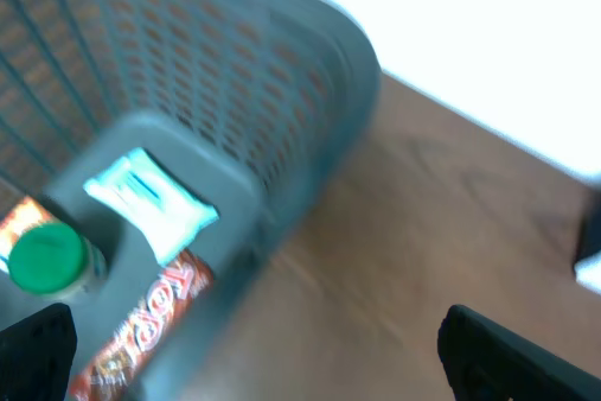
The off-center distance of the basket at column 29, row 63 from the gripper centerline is 0.203m to the left.
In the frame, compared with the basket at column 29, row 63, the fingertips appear lower.
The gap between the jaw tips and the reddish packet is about 0.350m.
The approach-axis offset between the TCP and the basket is 0.288m.
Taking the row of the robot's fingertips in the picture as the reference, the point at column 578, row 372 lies below it.
